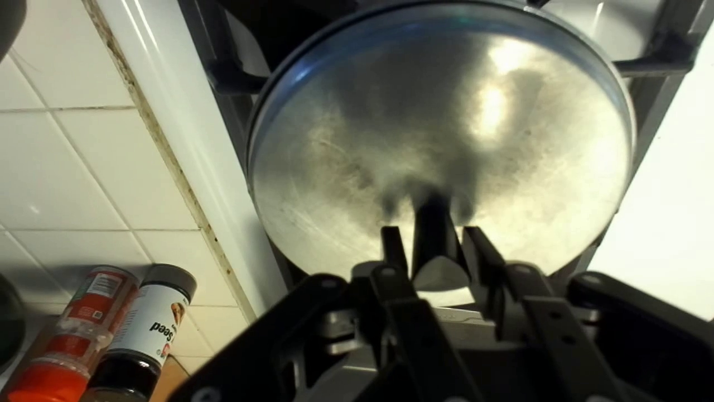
Order the pale-labelled jar near <148, 318> and the round metal lid near <440, 128> by distance to the camera: which is closest?
The round metal lid.

Tell me the distance from the camera to the lid handle near <440, 270>. Roughly is fine.
Approximately 15 cm.

hey which is further back, the red-capped jar near <84, 329> or point <328, 91>
The red-capped jar near <84, 329>.

For this image, determine the depth of the grate near <240, 83>. Roughly is fine.
Approximately 22 cm.

